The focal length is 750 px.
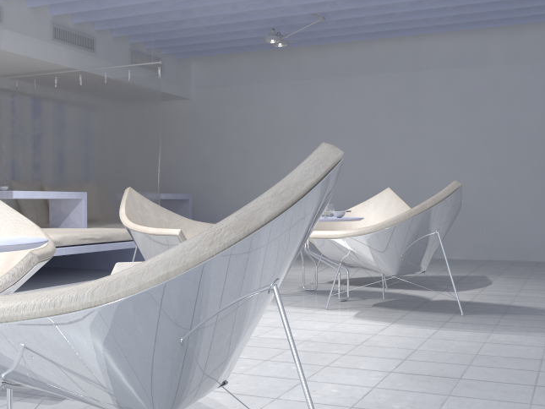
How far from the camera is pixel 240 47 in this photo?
355 inches

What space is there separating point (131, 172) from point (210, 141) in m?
2.65

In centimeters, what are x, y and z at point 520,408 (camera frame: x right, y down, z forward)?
(76, 63, 238)

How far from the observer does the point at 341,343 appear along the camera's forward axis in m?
3.43

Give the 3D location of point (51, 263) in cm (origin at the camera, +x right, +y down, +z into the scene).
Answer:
(-222, 59, 740)

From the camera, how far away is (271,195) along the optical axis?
1.39m

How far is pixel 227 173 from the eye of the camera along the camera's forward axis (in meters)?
9.57

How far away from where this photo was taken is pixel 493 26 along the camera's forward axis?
795 cm

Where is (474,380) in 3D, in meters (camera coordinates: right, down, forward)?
(0.72, 0.63, 2.74)

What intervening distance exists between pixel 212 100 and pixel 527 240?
4144 millimetres

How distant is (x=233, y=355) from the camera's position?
1.59 m

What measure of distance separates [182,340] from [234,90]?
8355 mm

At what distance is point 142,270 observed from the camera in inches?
48.9

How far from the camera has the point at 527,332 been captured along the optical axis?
12.3 ft

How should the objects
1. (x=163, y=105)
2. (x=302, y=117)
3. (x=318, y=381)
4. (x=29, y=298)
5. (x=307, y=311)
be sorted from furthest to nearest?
(x=163, y=105) > (x=302, y=117) > (x=307, y=311) > (x=318, y=381) > (x=29, y=298)

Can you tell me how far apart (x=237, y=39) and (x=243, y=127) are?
1.26 metres

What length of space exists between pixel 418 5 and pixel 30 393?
18.9ft

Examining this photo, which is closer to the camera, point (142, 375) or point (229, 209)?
point (142, 375)

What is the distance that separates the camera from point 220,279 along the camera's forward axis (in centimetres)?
134

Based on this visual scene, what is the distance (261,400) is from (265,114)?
7.17 metres

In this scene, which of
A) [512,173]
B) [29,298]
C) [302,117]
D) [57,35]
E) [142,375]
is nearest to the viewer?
[29,298]

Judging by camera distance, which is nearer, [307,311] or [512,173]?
[307,311]

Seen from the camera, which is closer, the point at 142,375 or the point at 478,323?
the point at 142,375
